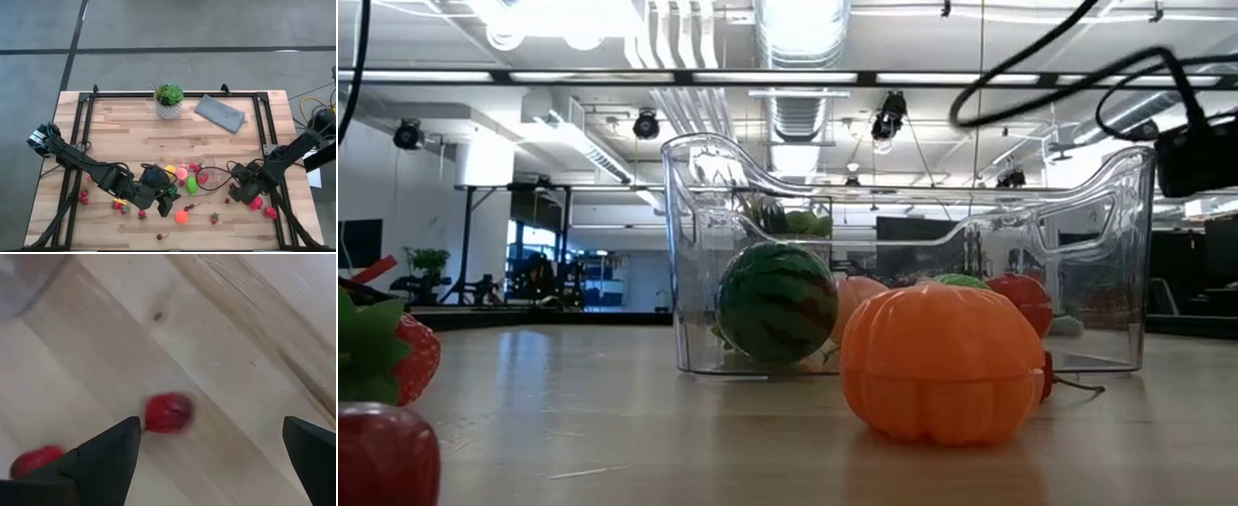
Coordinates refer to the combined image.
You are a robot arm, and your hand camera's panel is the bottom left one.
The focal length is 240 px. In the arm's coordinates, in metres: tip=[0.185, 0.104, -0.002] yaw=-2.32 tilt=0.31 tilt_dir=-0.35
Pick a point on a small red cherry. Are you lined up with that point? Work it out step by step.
Small red cherry: at (168, 413)
Going straight down, the gripper lands at: (220, 421)
Error right in the picture ≈ -0.025 m
Error up in the picture ≈ 0.004 m
Picture right, in the arm's axes = (cos(yaw), sin(yaw)) = (cos(-2.32), sin(-2.32)) = (-0.681, -0.732)
Picture up, in the arm's axes = (-sin(yaw), cos(yaw)) = (0.732, -0.681)
Move = error right × picture right + error up × picture up = -0.025 × (-0.681, -0.732) + 0.004 × (0.732, -0.681) = (0.020, 0.016) m
Target = tip + move = (0.185, 0.104) + (0.020, 0.016) = (0.205, 0.120) m
Length of the move = √(0.020² + 0.016²) = 0.026 m
Lined up (within 0.02 m)? 0.026 ≥ 0.02, so no
